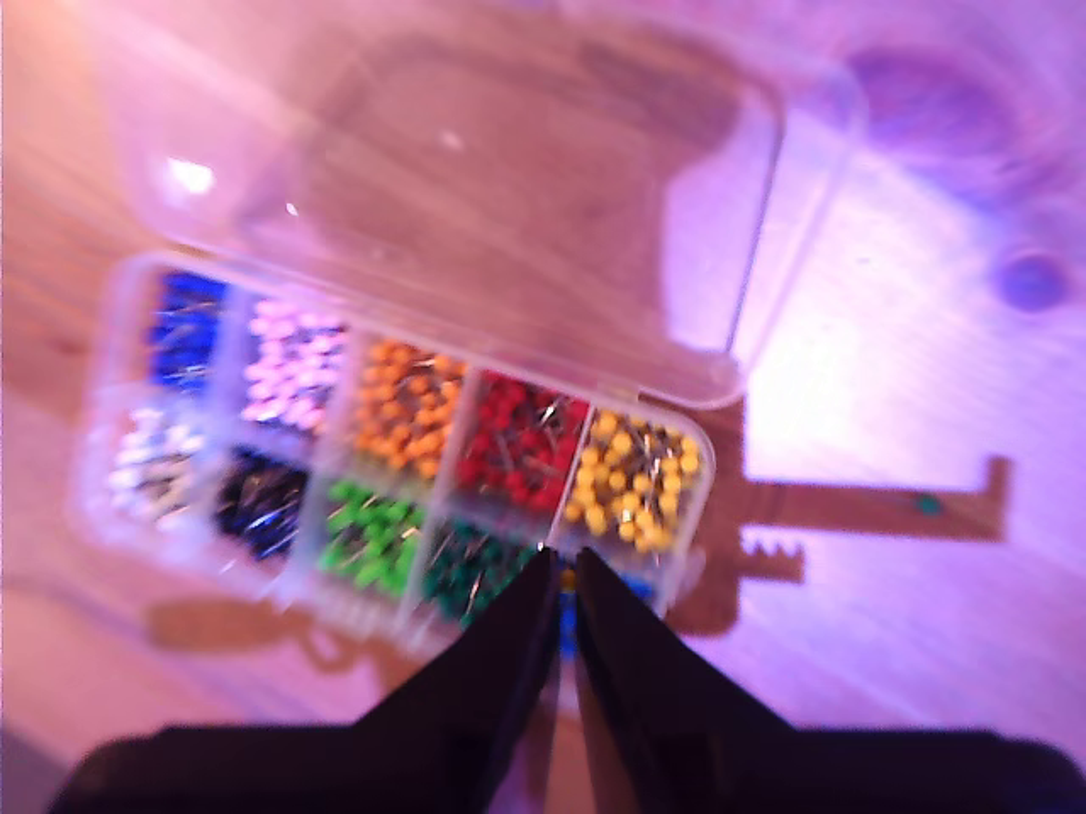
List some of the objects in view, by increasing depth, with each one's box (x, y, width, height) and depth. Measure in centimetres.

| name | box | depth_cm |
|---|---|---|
| yellow push pin | [592, 412, 26, 27] | 15.8 |
| green push pin | [915, 493, 28, 24] | 15.9 |
| pink push pin | [260, 339, 23, 22] | 16.5 |
| pink push pin | [309, 334, 27, 20] | 16.6 |
| green push pin | [327, 480, 29, 24] | 16.6 |
| pink push pin | [248, 380, 25, 22] | 16.6 |
| green push pin | [326, 504, 30, 30] | 16.7 |
| clear plastic organizer box | [76, 0, 779, 648] | 16.7 |
| green push pin | [355, 560, 32, 28] | 16.9 |

